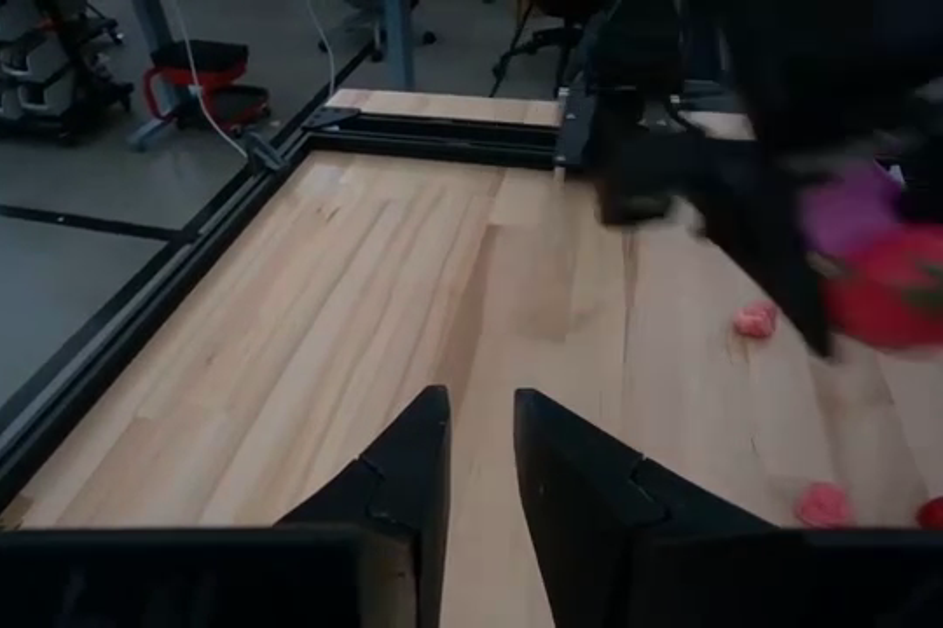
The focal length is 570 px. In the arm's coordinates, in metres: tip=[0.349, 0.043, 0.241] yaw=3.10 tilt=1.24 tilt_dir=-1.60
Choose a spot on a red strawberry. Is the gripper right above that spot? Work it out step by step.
Red strawberry: at (905, 295)
Going straight down, the gripper lands: below the picture
Gap right in the picture ~ 0.157 m
Gap up in the picture ~ 0.089 m
Picture right, in the arm's axes = (cos(yaw), sin(yaw)) = (cos(3.10), sin(3.10)) = (-0.999, 0.042)
Picture up, in the arm's axes = (-sin(yaw), cos(yaw)) = (-0.042, -0.999)
Move = gap right * picture right + gap up * picture up = 0.157 * (-0.999, 0.042) + 0.089 * (-0.042, -0.999) = (-0.161, -0.082) m
Target = tip + move = (0.349, 0.043) + (-0.161, -0.082) = (0.188, -0.039) m
Length of the move = sqrt((-0.161)**2 + (-0.082)**2) = 0.181 m
Lined up (within 0.02 m)? 0.181 >= 0.02, so no
